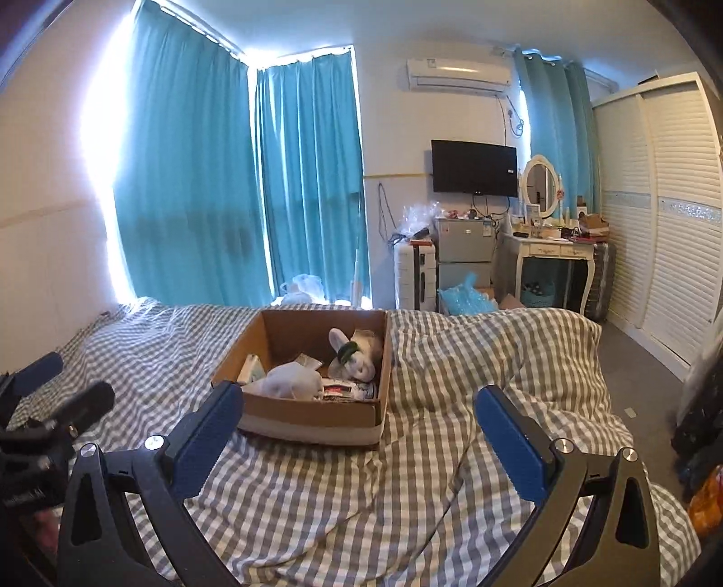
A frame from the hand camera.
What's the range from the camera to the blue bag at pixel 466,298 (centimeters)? 156.4 centimeters
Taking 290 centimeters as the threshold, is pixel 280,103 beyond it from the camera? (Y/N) N
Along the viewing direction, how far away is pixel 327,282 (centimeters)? 243.9 centimeters
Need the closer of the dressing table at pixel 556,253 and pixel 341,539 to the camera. pixel 341,539
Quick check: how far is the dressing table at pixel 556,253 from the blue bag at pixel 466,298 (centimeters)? 86.4 centimeters
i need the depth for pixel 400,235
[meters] 2.030 meters
